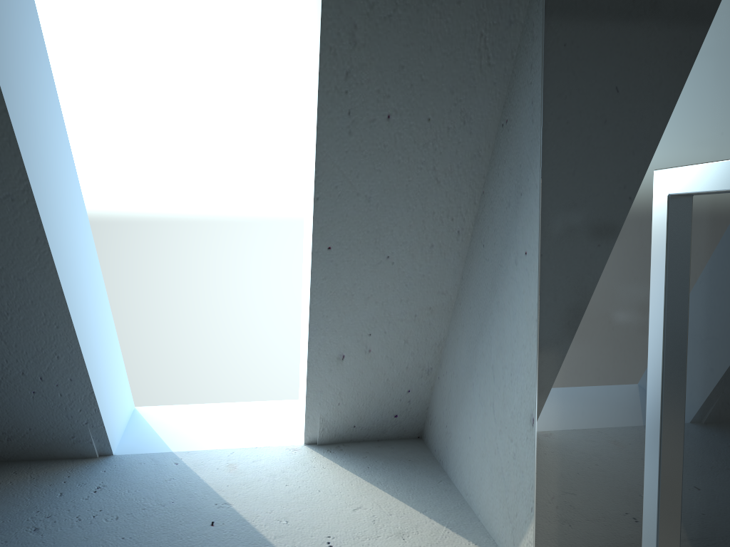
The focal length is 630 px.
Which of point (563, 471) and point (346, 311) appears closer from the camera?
point (563, 471)

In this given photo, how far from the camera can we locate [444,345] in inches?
80.1

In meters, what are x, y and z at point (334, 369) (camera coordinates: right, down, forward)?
(-0.10, 0.31, 2.05)

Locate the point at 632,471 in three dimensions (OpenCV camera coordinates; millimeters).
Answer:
(416, 308, 982)

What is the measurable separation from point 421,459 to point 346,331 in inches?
22.3

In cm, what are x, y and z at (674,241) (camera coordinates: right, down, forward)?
(33, -4, 68)

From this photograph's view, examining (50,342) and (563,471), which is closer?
(563,471)

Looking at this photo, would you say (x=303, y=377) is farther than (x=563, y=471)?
Yes

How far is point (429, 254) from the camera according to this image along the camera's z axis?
177 cm

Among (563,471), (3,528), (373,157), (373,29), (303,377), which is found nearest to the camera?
(563,471)

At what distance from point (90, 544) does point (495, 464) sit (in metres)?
1.04

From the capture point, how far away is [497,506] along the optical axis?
1573 millimetres

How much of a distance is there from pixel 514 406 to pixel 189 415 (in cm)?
149

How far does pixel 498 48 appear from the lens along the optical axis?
1.40 metres

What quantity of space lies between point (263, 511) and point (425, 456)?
0.64m

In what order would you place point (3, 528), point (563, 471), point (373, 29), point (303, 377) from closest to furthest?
point (563, 471), point (373, 29), point (3, 528), point (303, 377)

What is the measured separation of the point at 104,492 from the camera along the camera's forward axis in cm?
190

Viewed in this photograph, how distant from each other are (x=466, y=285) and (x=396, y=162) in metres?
0.44

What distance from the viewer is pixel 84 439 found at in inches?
83.5

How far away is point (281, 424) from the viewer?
96.3 inches

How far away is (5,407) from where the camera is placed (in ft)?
6.48

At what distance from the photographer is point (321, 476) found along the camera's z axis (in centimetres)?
202

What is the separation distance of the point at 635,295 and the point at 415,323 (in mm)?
1026
